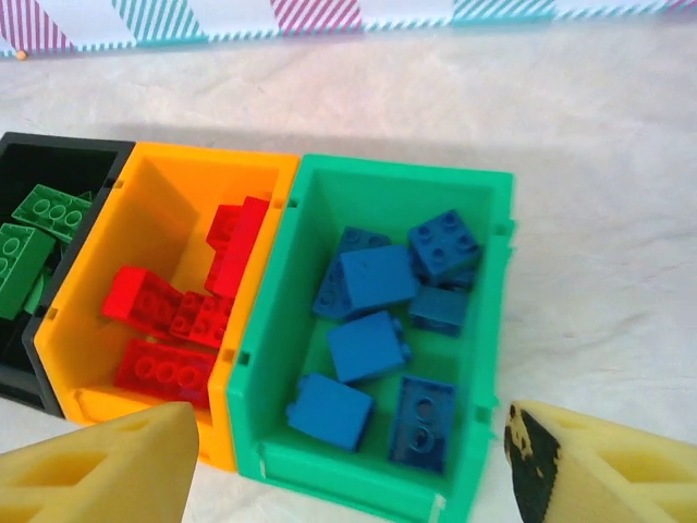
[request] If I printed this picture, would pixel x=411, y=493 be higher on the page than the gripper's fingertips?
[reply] No.
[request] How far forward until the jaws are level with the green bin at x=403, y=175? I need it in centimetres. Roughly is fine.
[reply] About 16 centimetres, forward only.
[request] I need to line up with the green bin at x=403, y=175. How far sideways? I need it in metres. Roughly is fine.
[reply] About 0.03 metres to the right, I think.
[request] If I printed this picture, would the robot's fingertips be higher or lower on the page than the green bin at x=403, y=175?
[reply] In the picture, the robot's fingertips appear lower than the green bin at x=403, y=175.
